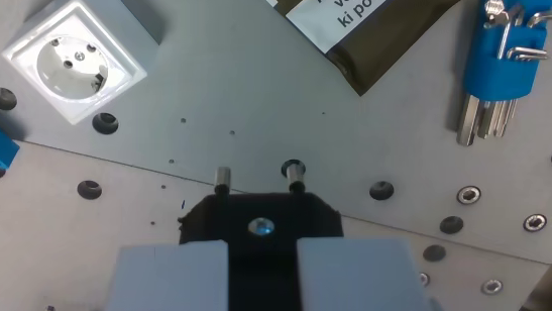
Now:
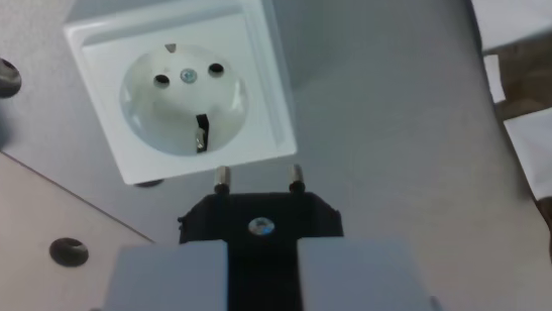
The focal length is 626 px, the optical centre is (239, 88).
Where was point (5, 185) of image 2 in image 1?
[35, 160]
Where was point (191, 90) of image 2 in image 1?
[85, 63]
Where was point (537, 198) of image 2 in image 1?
[324, 52]
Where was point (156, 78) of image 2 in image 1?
[64, 63]
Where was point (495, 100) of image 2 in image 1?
[273, 5]
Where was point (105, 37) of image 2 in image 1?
[20, 50]
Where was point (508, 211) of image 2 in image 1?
[327, 69]
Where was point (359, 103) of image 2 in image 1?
[200, 37]
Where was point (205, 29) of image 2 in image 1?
[62, 28]
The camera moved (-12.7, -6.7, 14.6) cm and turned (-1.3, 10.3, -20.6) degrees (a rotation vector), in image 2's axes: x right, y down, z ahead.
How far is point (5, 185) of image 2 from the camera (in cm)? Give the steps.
In image 1: (35, 160)
Lens distortion: small
With the camera's turn undone = (35, 160) rotated by (1.3, -10.3, 20.6) degrees = (-107, 48)
Shift in y = 48 - 185 = -137 px
Pixels from centre = 48 - 88 = -40 px
Depth = (focal length * move down - pixels from centre * move ahead) / shift = (626 * (-6.7) - (-40) * 14.6) / (-137) = (-4194.2 - (-584)) / (-137) = -3610.2 / (-137) = 26.4 cm
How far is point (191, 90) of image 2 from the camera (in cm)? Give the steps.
In image 1: (85, 63)
Lens distortion: small
With the camera's turn undone = (85, 63) rotated by (1.3, -10.3, 20.6) degrees = (-16, -30)
Shift in x = -16 - 191 = -207 px
Pixels from centre = -16 - 239 = -255 px
Depth = (focal length * move right - pixels from centre * move ahead) / shift = (626 * (-12.7) - (-255) * 14.6) / (-207) = (-7950.2 - (-3723)) / (-207) = -4227.2 / (-207) = 20.4 cm
